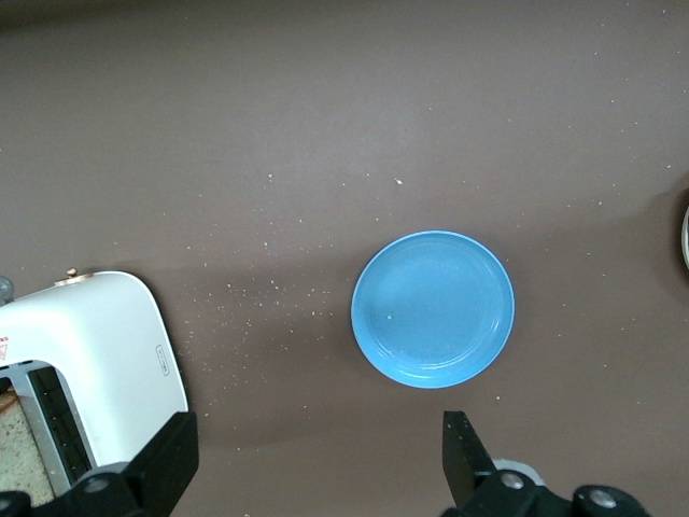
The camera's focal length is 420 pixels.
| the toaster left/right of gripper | Left |
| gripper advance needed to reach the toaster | 0.206 meters |
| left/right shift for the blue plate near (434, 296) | Right by 0.117 meters |
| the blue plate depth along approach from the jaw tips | 0.357 meters |
